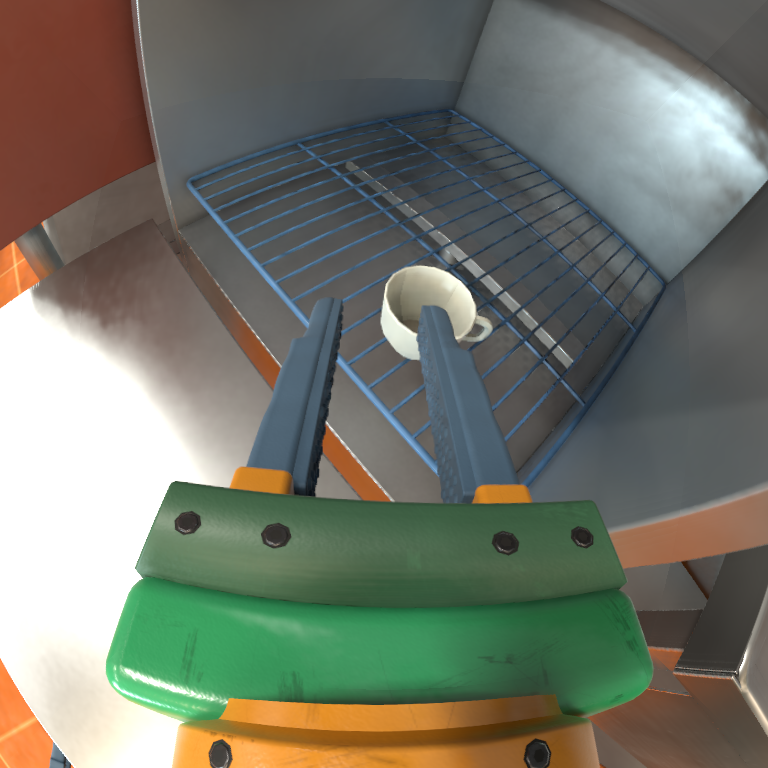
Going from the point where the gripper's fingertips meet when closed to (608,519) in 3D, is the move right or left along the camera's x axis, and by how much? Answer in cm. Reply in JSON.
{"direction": "right", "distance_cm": 11.1}

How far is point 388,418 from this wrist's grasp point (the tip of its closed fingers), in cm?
18.7

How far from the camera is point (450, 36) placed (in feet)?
1.60

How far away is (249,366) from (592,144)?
661 mm

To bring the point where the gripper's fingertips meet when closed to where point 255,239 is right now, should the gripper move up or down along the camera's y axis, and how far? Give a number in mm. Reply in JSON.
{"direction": "up", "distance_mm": 177}

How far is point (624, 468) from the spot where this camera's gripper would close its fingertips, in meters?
0.16

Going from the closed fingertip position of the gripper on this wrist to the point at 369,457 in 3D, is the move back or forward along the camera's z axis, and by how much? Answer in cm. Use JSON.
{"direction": "forward", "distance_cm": 23.9}

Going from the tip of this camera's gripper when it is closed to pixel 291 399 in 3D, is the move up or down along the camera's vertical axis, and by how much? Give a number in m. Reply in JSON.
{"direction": "down", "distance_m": 0.032}

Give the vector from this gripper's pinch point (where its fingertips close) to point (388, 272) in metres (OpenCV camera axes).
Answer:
(0.008, -0.126, 0.356)

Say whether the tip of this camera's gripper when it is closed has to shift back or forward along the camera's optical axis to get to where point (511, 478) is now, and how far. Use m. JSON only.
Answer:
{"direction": "back", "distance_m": 0.082}

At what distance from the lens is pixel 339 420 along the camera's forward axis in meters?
0.42

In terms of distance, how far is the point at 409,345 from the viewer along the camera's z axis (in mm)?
326

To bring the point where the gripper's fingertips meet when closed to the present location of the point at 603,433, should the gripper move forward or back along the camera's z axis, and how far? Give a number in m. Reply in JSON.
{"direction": "forward", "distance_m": 0.113}

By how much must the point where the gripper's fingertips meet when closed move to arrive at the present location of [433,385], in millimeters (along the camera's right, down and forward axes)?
(17, 28, -42)

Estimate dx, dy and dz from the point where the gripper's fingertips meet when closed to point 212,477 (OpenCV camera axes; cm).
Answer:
(-16.0, 11.6, 17.0)

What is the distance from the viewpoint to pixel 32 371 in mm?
327

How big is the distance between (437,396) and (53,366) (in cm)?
45.8

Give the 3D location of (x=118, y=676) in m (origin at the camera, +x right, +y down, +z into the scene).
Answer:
(-0.035, 0.038, 0.032)

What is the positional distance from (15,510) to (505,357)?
0.55 metres

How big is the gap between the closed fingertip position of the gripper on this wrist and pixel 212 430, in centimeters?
26.4
